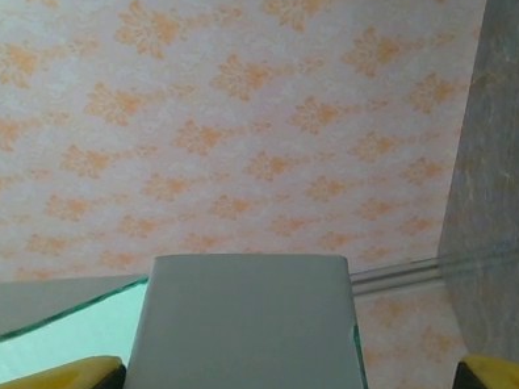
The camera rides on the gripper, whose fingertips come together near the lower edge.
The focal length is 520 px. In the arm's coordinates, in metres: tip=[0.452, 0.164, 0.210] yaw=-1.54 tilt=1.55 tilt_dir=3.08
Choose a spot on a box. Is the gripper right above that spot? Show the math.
Box: pixel (245, 387)
Going straight down, the gripper lands at: (303, 376)
Gap right in the image ~ -0.004 m
Gap up in the image ~ 0.005 m (measured parallel to the ground, though from here the point appears below the landing spot)
Image right, in the arm's axes = (cos(yaw), sin(yaw)) = (cos(-1.54), sin(-1.54)) = (0.031, -1.000)
Image up, in the arm's axes = (-sin(yaw), cos(yaw)) = (1.000, 0.031)
Move = gap right * image right + gap up * image up = -0.004 * (0.031, -1.000) + 0.005 * (1.000, 0.031) = (0.005, 0.004) m
Goal = tip + move = (0.452, 0.164) + (0.005, 0.004) = (0.457, 0.168) m
Length of the move = sqrt(0.005**2 + 0.004**2) = 0.006 m
Lined up (within 0.02 m)? 0.006 < 0.02, so yes
